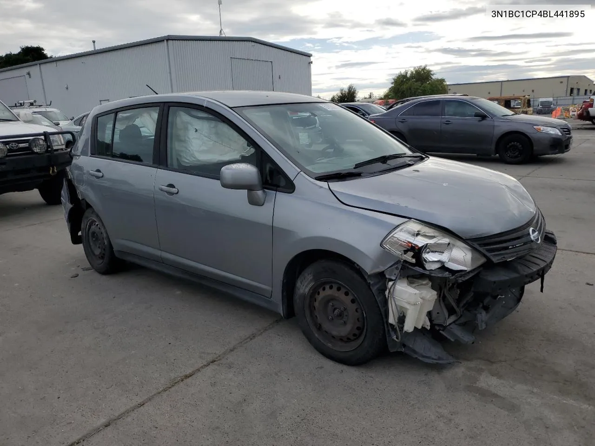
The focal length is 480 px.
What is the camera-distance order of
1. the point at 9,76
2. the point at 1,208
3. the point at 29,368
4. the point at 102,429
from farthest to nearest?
the point at 9,76
the point at 1,208
the point at 29,368
the point at 102,429

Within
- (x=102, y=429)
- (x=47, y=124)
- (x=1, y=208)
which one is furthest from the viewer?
(x=47, y=124)

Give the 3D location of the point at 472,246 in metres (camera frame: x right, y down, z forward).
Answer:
(0.99, 0.14, 2.72)

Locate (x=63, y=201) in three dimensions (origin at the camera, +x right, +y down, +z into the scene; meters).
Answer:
(-2.55, -0.23, 5.25)

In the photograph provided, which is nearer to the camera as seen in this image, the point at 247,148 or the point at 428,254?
the point at 428,254

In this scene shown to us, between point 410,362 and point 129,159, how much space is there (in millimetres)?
2963

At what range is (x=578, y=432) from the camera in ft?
7.96

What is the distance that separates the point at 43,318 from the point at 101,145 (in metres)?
1.72

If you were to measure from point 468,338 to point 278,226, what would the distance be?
1.36 m

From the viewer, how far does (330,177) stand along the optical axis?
10.5ft

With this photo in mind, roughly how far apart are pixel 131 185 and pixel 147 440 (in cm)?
235

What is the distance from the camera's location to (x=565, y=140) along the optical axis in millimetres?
10664

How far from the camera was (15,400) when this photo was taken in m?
2.91

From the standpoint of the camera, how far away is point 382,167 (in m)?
3.49

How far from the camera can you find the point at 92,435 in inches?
101

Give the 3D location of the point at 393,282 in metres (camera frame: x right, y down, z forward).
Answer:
(0.55, 0.34, 2.73)

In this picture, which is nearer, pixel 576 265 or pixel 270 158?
pixel 270 158

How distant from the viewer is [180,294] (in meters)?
4.42

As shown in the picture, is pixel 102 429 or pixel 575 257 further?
pixel 575 257

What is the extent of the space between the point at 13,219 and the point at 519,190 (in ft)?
25.0

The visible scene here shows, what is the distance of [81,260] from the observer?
5570 millimetres

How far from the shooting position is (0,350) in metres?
3.53

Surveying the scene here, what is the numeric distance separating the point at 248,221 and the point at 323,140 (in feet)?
2.94
